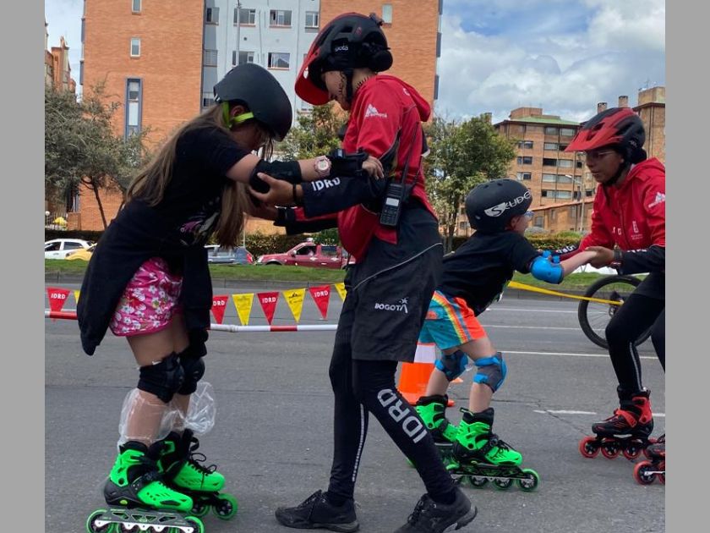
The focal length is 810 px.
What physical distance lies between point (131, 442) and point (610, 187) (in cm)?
279

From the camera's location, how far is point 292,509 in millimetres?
3398

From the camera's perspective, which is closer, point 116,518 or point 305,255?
point 116,518

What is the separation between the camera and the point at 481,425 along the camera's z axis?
4.04 meters

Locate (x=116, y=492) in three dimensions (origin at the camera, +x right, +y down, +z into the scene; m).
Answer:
(-0.91, 0.87, 3.10)

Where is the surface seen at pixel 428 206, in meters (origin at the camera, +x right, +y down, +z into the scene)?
(0.30, -0.24, 3.23)

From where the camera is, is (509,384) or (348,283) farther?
(509,384)

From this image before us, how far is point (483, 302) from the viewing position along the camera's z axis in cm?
448

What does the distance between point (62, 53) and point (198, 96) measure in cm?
2684

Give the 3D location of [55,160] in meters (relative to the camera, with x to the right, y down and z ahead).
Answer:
(-13.32, -4.72, 36.00)

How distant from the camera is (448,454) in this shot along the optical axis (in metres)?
4.28

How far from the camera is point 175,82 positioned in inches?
2078

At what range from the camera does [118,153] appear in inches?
1522

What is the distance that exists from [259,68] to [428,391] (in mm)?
2160

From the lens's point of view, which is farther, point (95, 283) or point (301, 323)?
point (301, 323)

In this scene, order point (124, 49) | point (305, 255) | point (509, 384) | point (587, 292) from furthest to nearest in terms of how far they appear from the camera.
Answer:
point (124, 49)
point (305, 255)
point (587, 292)
point (509, 384)

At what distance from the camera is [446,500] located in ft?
10.1

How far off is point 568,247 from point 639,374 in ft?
3.27

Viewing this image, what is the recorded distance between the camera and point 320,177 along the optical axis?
2.84 meters

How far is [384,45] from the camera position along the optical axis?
321 cm

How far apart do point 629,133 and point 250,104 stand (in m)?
2.10

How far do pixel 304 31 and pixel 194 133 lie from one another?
172 feet

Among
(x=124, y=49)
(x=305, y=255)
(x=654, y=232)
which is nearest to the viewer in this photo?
(x=654, y=232)
